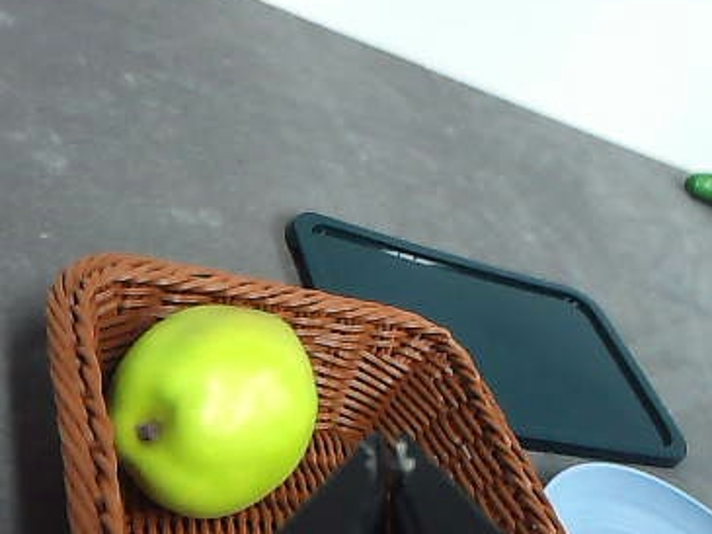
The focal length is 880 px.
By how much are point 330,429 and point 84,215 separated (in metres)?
0.17

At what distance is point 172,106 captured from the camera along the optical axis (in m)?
0.59

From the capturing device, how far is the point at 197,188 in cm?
53.1

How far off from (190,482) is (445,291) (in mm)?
319

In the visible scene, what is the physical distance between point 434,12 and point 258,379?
2.205ft

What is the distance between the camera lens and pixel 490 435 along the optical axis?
0.38 m

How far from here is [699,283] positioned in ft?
2.82

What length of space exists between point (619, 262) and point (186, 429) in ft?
1.93

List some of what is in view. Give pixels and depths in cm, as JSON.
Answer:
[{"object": "basket", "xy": [92, 402], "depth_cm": 27.7}]

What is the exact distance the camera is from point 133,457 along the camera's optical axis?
29.1cm

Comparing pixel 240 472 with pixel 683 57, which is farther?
pixel 683 57

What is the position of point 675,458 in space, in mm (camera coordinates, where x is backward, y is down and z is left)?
(-562, 124, -206)

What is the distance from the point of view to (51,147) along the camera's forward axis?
48.6 centimetres

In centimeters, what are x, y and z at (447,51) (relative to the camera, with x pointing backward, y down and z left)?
(-93.2, -22.6, -9.6)

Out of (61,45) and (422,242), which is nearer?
(61,45)

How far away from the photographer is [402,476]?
0.11 metres

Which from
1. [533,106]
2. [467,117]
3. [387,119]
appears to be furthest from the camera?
[533,106]

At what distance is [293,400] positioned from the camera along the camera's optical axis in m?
0.31
